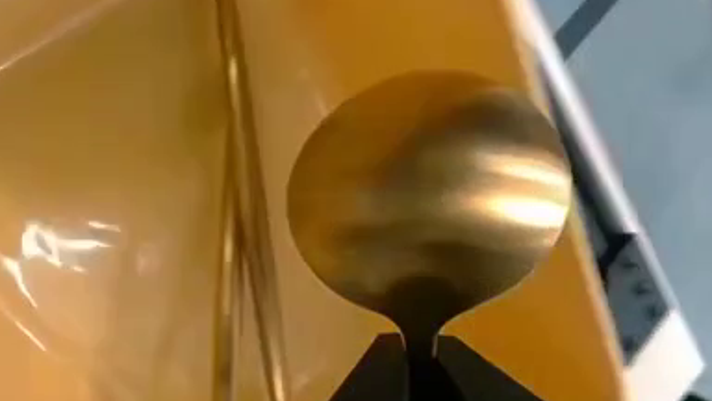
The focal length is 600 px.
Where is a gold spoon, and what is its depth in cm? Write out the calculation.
Pixel: (427, 195)
Endpoints: (330, 284), (529, 102)
Span in pixels = √((529 - 330)² + (284 - 102)²) = 270 px
True span ≈ 4.4 cm
Distance from the camera = focal length · true span / span in pixels = 600 · 4.4 / 270 = 9.8 cm
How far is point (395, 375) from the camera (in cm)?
8.6
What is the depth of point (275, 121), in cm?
18.4
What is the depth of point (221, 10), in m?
0.168
